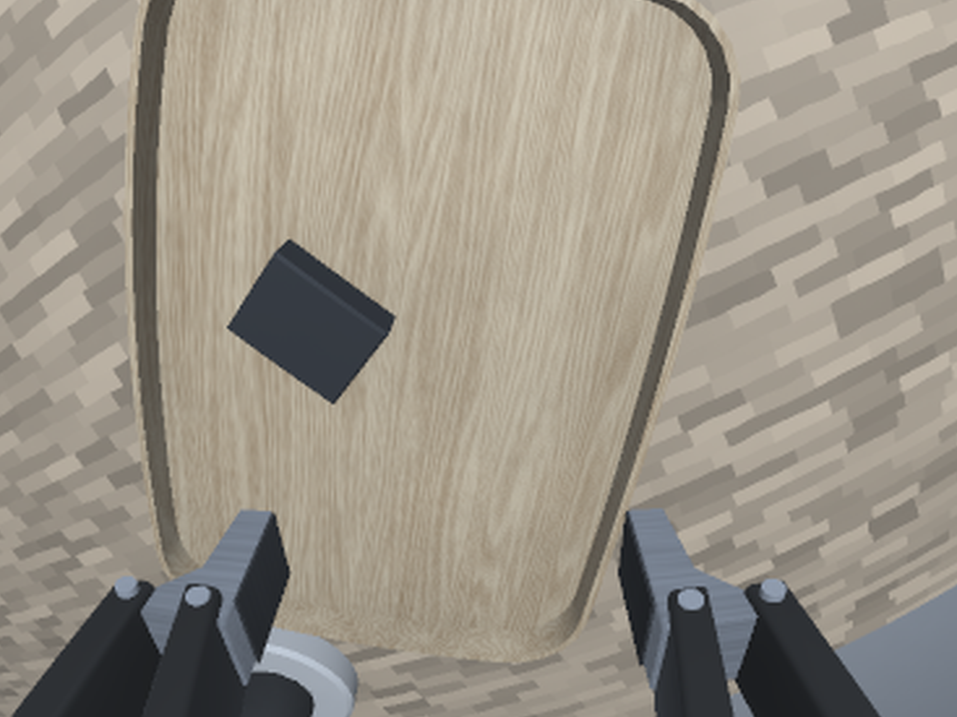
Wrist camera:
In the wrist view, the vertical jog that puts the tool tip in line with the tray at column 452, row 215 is forty-one millimetres up.
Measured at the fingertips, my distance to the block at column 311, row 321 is one hundred twenty-two millimetres.
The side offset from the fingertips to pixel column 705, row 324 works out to ninety-five millimetres to the right.
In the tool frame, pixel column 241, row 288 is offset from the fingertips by eighty-nine millimetres to the left, fourteen millimetres up and one hundred twenty-eight millimetres forward.
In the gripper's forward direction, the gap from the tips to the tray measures one hundred twenty-seven millimetres.
